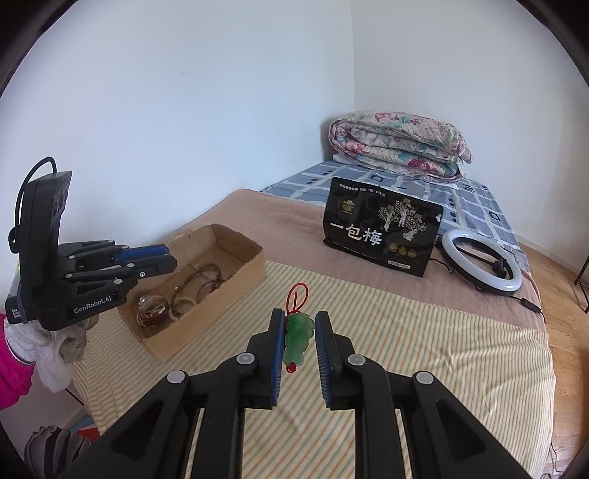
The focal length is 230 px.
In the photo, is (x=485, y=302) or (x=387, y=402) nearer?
(x=387, y=402)

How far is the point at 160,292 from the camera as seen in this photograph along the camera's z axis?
0.382 meters

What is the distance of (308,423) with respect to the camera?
214 millimetres

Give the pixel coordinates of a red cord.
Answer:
[297, 295]

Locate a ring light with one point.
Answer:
(482, 262)

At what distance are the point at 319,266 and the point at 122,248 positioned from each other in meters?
0.349

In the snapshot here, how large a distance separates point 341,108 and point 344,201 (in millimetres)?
1109

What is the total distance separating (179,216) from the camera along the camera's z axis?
58.7cm

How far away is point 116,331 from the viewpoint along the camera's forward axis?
30.7 cm

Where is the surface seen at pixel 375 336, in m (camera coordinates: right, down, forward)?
(0.119, 0.120, 0.309)

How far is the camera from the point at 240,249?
17.38 inches

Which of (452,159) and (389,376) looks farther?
(452,159)

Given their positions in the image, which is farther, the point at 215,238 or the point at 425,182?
the point at 425,182

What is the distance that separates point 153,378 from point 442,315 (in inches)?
18.74

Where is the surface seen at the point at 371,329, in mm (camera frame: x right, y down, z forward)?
(116, 112, 320)

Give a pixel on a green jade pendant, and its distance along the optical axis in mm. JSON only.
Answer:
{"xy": [296, 341], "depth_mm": 120}

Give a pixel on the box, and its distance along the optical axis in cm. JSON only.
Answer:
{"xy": [243, 273], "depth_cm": 35.3}

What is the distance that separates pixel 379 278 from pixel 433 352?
7.06 inches

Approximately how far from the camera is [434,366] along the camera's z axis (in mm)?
253

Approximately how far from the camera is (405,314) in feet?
1.098

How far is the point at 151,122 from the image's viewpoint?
40.0 centimetres
